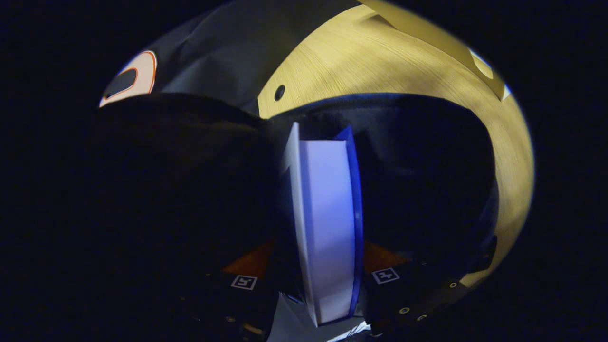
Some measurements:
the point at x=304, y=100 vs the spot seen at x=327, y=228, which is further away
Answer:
the point at x=304, y=100
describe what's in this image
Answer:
A dark fisheye view of an upright white and blue object held between gripper fingers, with a curved yellowish surface beyond it.
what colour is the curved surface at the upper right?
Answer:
yellowish gold
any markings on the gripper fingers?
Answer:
Yes, each finger has a small square black-and-white marker on it.
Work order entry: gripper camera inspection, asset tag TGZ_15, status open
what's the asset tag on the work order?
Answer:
The asset tag is TGZ_15.
